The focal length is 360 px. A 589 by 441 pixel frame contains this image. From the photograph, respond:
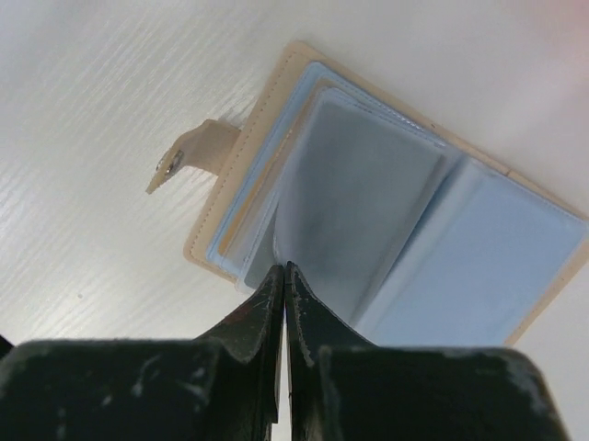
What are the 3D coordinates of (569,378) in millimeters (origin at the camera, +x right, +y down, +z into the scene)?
(137, 78, 178)

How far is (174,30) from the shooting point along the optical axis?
13.8 centimetres

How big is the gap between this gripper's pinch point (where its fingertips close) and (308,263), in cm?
1.3

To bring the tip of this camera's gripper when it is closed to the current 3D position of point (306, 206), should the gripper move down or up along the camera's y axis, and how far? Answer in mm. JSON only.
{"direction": "up", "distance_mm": 27}

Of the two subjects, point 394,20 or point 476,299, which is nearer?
point 394,20

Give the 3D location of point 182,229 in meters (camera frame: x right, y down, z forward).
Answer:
(-0.050, 0.003, 0.162)

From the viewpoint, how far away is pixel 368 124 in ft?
0.464

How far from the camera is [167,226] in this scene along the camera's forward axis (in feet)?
0.531

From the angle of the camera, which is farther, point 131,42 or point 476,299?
point 476,299

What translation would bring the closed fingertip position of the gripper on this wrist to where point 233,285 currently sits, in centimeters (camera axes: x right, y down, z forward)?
(-2.5, 0.9, 2.0)

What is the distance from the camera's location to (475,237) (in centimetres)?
15.6

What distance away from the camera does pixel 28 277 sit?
173 mm

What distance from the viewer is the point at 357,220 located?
151 mm

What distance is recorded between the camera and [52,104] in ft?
0.486

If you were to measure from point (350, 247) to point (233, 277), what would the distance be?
56 mm

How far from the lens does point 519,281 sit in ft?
0.535

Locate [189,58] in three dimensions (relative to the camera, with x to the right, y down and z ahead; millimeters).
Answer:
(-41, -65, 141)

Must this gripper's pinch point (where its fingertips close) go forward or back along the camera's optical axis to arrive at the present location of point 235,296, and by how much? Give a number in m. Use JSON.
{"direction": "forward", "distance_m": 0.022}

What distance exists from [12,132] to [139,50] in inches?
2.66

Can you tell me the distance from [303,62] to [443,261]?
0.337 feet

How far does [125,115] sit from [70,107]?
2.3cm

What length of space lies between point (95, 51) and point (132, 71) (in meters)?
0.016

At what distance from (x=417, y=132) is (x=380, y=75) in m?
0.027

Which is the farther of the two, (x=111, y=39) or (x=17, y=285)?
(x=17, y=285)

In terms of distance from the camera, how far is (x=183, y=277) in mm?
169
